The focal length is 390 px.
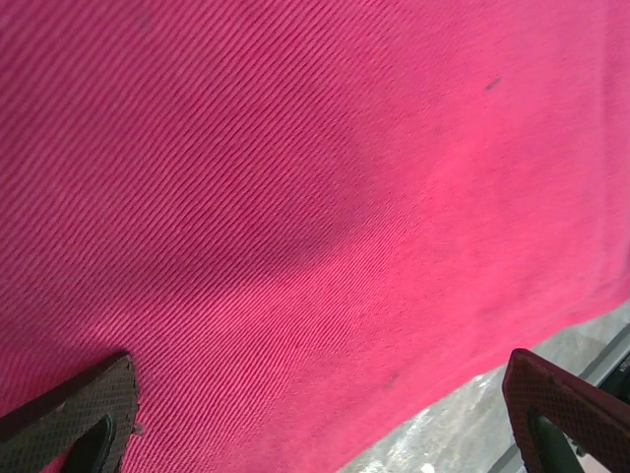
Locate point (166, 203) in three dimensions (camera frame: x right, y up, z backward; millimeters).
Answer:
(-33, 8, -85)

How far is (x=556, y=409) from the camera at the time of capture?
7.4 cm

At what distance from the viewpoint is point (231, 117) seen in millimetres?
86

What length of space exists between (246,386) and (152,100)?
0.08 m

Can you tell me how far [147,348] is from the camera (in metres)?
0.09

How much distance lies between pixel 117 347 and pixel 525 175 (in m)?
0.15

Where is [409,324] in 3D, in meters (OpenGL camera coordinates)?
(0.035, -0.031, -0.140)

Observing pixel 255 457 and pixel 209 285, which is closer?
pixel 209 285

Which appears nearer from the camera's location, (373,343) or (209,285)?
(209,285)

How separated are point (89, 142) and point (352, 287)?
80 mm

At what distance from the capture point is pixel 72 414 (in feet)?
0.23

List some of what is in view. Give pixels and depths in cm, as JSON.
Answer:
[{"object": "long pants", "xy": [295, 197], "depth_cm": 10.1}]

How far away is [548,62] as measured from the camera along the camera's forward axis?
0.14 metres

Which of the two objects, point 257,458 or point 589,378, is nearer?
point 257,458

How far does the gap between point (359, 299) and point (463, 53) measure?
82mm

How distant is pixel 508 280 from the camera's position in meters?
0.16

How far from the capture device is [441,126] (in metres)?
0.12

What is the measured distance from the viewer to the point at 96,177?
3.03 inches
